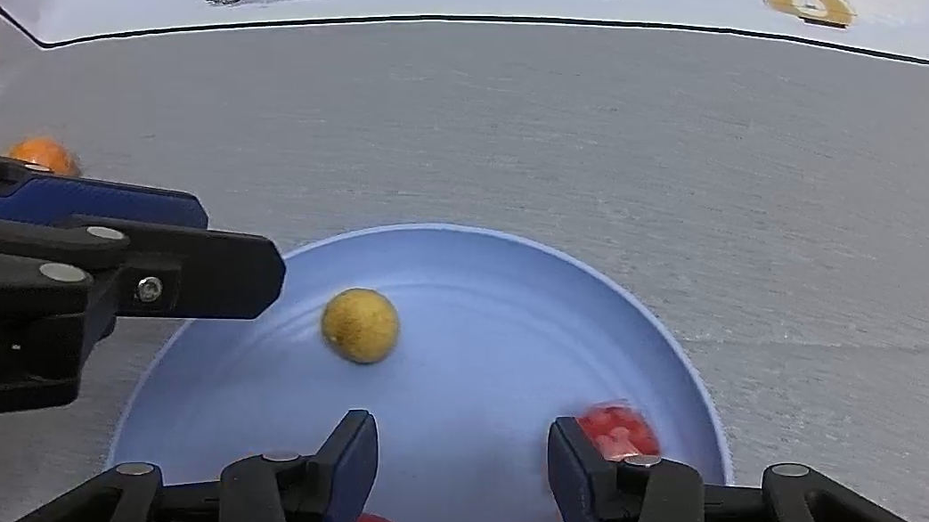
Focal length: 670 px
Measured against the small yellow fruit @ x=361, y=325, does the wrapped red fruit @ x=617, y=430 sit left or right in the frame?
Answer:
right
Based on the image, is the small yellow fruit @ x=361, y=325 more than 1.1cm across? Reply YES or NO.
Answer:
YES
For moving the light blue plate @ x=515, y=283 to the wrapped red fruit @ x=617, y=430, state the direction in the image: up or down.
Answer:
down
